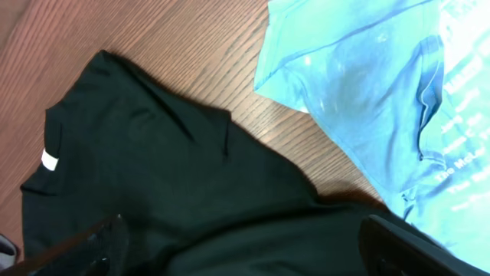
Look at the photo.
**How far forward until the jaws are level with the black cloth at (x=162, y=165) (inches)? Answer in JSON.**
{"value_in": 10.4}

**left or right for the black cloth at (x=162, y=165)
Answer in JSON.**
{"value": "left"}

